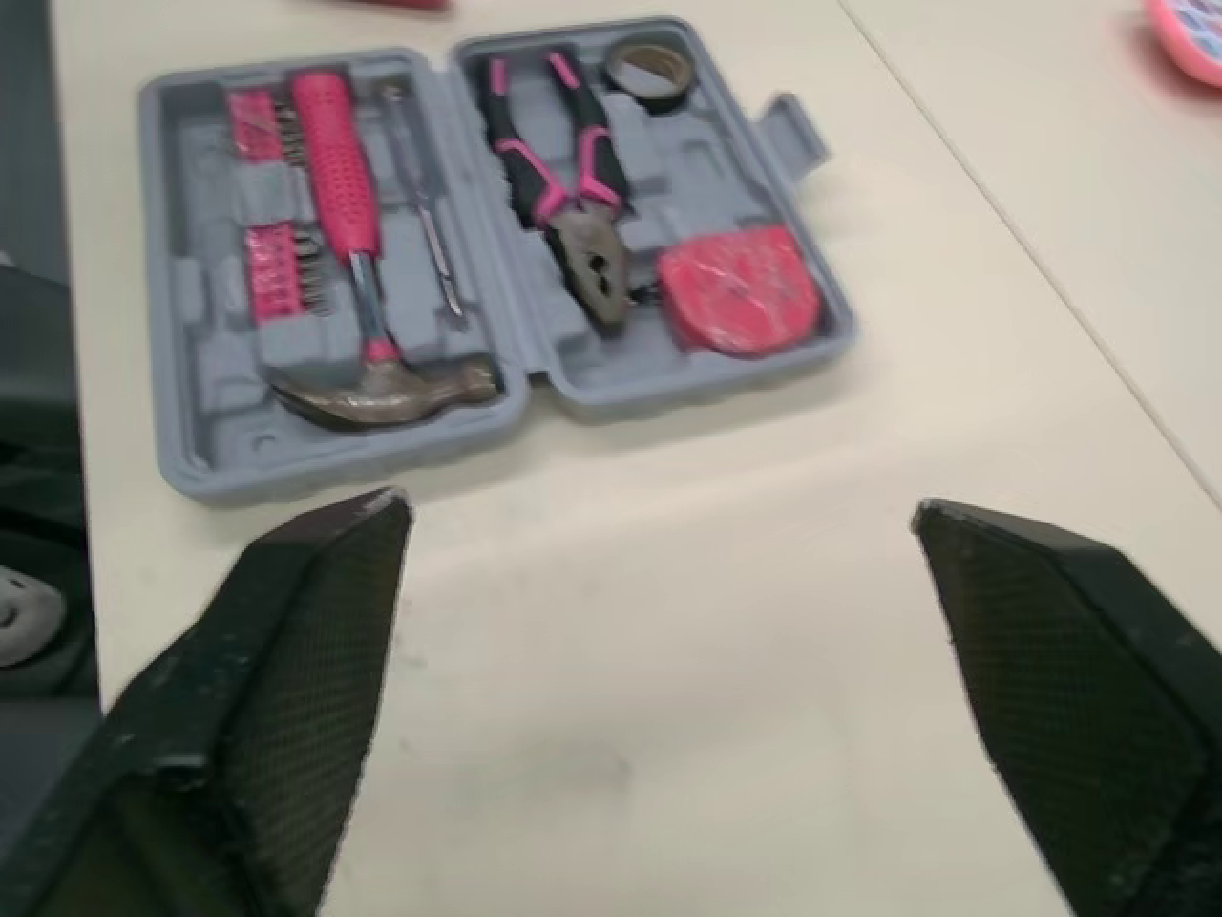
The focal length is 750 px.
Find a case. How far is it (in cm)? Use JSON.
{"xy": [707, 170], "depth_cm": 32.8}
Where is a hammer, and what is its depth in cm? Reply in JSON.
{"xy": [392, 396], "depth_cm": 25.0}
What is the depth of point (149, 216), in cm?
27.3
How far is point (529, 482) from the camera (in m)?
0.263
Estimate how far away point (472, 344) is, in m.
0.270
